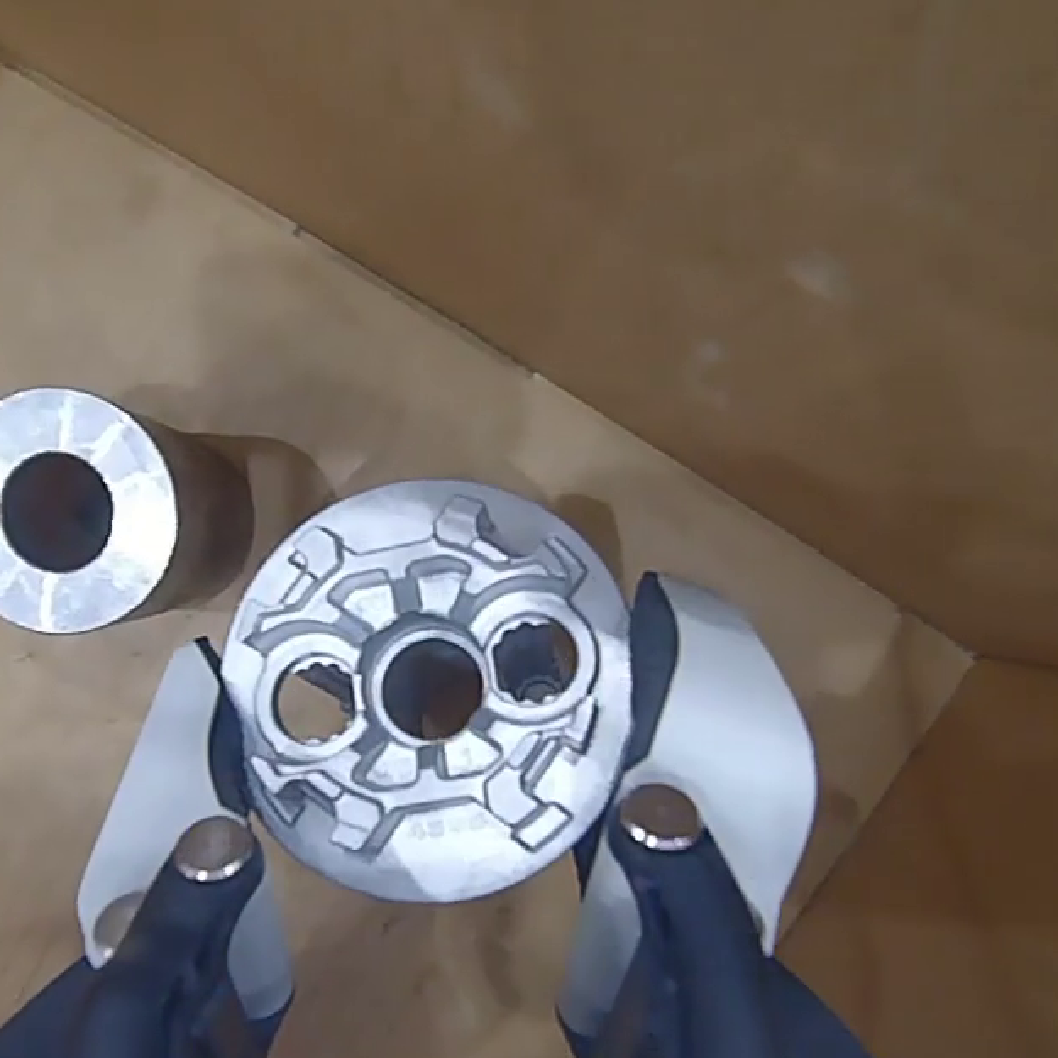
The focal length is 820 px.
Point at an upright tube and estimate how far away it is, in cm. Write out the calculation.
Pixel: (61, 535)
Endpoints: (42, 632), (134, 415)
Apparent size = sqrt((134 - 42)^2 + (632 - 415)^2) = 236 px
Real size: about 3.7 cm
Depth = focal length * real size / apparent size = 820 * 3.7 / 236 = 12.9 cm
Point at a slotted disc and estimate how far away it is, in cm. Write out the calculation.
Pixel: (346, 561)
Endpoints: (415, 482), (438, 902)
Apparent size = sqrt((438 - 415)^2 + (902 - 482)^2) = 421 px
Real size: about 5.6 cm
Depth = focal length * real size / apparent size = 820 * 5.6 / 421 = 10.9 cm
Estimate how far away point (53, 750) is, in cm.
18.5
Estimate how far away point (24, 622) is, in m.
0.129
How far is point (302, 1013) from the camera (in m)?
0.191
